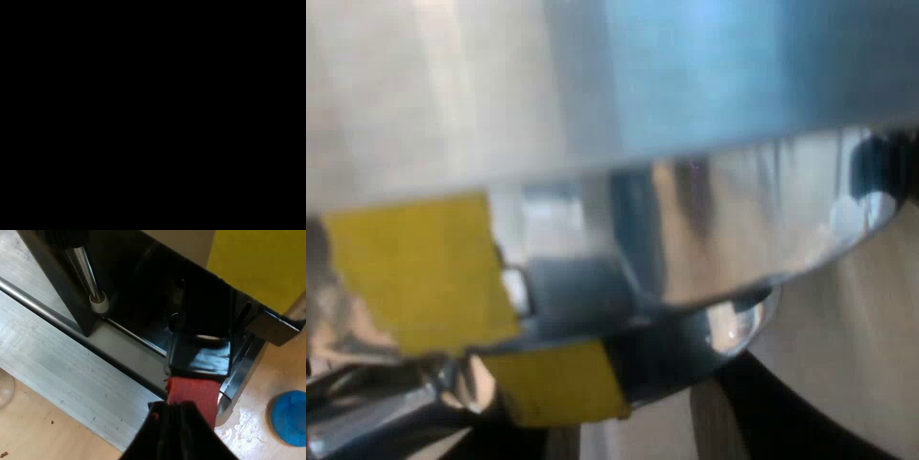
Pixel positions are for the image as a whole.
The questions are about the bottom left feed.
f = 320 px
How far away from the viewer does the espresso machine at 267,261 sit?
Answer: 0.075 m
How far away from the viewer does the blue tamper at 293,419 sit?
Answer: 0.277 m
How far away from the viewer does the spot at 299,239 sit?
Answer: 0.066 m
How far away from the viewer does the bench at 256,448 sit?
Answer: 0.291 m
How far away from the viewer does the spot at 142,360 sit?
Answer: 0.259 m
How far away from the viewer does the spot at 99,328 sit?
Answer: 0.265 m
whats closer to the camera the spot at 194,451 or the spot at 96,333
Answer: the spot at 194,451
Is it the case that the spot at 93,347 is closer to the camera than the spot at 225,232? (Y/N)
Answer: N
